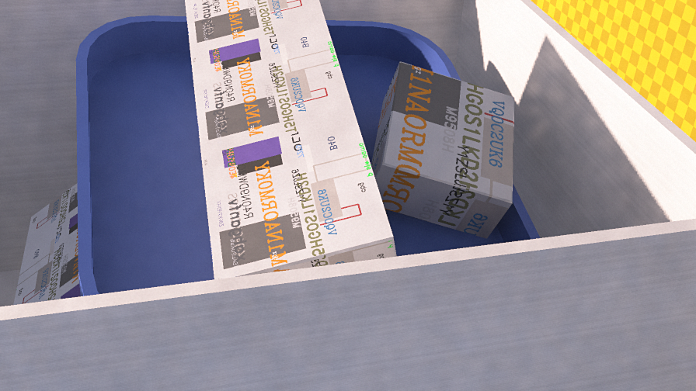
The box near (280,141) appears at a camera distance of 0.31 metres.
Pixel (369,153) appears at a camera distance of 0.43 metres.
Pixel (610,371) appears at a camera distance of 0.30 metres.
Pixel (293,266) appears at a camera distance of 0.27 metres.
